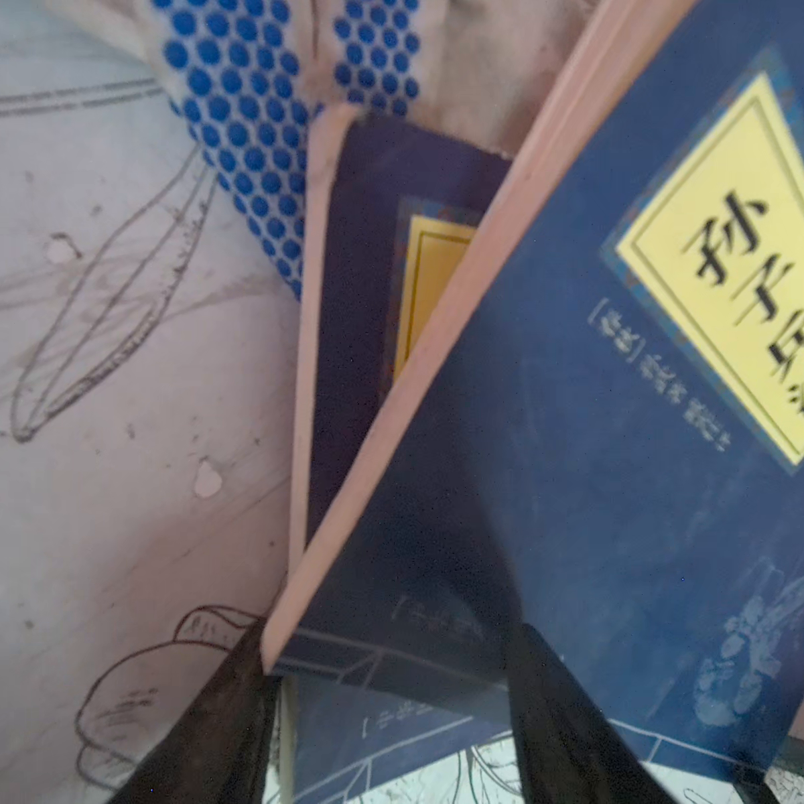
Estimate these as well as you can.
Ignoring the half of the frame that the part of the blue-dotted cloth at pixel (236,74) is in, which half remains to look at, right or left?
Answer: right
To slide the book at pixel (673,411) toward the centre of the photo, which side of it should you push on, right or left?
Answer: right
